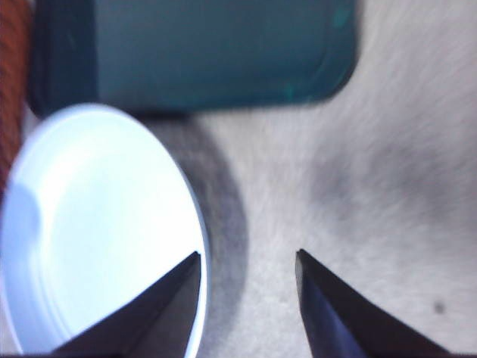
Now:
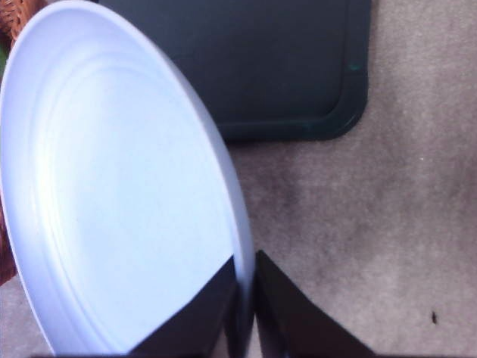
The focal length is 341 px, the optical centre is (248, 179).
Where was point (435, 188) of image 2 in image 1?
[440, 158]
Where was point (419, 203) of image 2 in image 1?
[420, 177]
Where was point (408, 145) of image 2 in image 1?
[408, 108]
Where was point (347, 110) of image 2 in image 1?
[336, 69]
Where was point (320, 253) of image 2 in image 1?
[308, 235]
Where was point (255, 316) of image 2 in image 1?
on the gripper
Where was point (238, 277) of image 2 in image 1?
on the gripper
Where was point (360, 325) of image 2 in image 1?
hidden
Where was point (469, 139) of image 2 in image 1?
out of view
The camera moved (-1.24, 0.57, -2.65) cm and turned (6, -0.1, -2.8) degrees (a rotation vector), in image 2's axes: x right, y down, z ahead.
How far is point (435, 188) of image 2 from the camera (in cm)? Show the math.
Match in image 1: (440, 158)
Lens distortion: small
Corrected for the turn = (440, 158) rotated by (-6, 0.1, 2.8) degrees = (441, 203)
Parallax in y = 203 - 188 = 15 px
Pixels from centre = 203 - 179 = 24 px
Depth = (focal length * move down - pixels from centre * move ahead) / parallax = (341 * 0.57 - 24 * (-2.65)) / 15 = (194.37 - (-63.6)) / 15 = 257.97 / 15 = 17.2 cm
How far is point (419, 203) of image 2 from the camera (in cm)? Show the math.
Match in image 1: (420, 177)
Lens distortion: small
Corrected for the turn = (420, 177) rotated by (-6, 0.1, 2.8) degrees = (421, 221)
Parallax in y = 221 - 203 = 18 px
Pixels from centre = 221 - 179 = 42 px
Depth = (focal length * move down - pixels from centre * move ahead) / parallax = (341 * 0.57 - 42 * (-2.65)) / 18 = (194.37 - (-111.3)) / 18 = 305.67 / 18 = 17.0 cm
